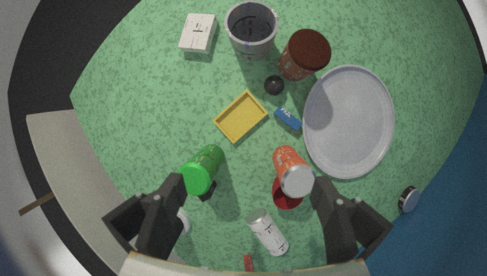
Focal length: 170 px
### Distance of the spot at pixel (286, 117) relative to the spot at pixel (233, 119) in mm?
106 millimetres.

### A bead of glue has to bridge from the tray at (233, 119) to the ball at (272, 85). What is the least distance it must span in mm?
24 millimetres.

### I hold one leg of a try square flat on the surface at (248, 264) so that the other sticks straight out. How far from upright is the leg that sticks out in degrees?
1°.

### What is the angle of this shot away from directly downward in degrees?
11°.

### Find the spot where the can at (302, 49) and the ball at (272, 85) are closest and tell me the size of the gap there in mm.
9 millimetres.

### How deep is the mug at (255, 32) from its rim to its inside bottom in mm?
99 millimetres.

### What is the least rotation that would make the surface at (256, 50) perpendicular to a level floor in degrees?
0°.

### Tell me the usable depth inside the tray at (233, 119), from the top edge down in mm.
11 millimetres.

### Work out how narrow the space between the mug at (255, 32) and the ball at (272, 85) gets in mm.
41 millimetres.

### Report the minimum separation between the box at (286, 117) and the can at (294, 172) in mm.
34 millimetres.

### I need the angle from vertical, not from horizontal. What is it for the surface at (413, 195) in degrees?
89°.

